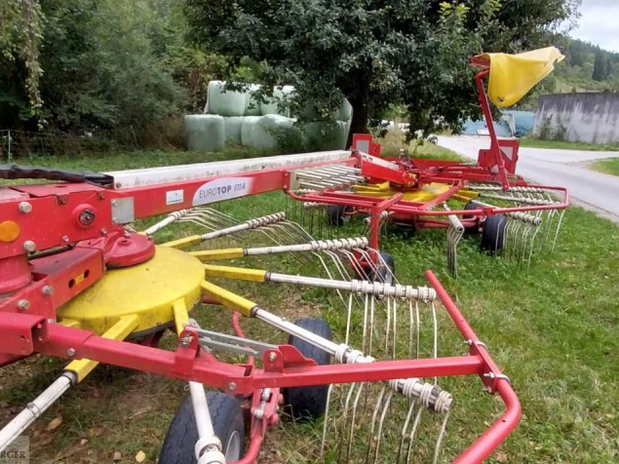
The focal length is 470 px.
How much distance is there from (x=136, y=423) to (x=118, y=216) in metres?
1.00

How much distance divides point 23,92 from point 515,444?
40.6 feet

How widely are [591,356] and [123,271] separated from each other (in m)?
2.90

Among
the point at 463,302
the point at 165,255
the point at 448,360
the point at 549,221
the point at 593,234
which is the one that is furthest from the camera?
the point at 593,234

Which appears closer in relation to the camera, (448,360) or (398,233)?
(448,360)

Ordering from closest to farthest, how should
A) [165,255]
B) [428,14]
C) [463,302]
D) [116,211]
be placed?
[116,211] → [165,255] → [463,302] → [428,14]

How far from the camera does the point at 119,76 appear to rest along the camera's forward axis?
11493 millimetres

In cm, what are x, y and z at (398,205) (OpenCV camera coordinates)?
(71, -22, 381)

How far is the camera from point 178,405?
94.5 inches

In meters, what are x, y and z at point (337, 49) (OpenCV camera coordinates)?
(0.45, -2.92, 7.44)

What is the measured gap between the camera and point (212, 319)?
3.24m

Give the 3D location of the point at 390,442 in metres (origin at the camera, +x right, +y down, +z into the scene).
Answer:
(0.37, 0.96, 2.21)

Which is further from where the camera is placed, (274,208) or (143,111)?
(143,111)

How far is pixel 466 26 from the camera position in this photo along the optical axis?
804cm

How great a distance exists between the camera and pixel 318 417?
226 cm

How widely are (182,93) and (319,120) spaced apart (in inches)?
251

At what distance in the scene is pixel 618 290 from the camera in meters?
4.30

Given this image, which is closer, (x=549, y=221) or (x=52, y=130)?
(x=549, y=221)

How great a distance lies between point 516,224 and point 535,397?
2475 millimetres

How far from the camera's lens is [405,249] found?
4.91 m

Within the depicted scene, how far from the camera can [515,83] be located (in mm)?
3897

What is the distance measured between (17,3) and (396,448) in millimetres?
5582

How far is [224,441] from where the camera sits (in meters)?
1.64
